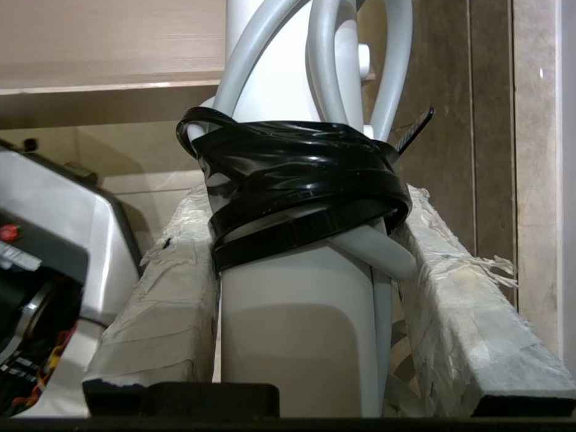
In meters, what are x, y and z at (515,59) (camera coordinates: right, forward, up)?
(0.205, 0.362, 0.141)

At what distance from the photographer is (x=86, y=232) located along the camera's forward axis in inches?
24.75

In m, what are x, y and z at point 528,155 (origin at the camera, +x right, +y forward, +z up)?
(0.218, 0.364, 0.055)

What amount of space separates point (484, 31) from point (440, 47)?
72mm

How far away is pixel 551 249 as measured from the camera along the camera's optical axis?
37.1 centimetres

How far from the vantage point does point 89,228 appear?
2.066ft

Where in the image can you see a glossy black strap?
(296, 179)

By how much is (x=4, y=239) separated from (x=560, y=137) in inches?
29.66

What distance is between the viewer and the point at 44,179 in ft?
2.02

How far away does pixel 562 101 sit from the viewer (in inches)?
14.10

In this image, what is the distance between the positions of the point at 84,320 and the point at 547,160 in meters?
0.67

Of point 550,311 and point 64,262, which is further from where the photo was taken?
point 64,262

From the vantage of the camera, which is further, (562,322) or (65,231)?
(65,231)

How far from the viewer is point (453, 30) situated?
423 mm

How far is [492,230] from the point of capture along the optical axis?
39.2cm

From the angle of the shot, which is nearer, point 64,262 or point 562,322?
point 562,322

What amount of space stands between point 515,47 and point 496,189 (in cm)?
12.9

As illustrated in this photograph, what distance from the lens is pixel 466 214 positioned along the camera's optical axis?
16.74 inches
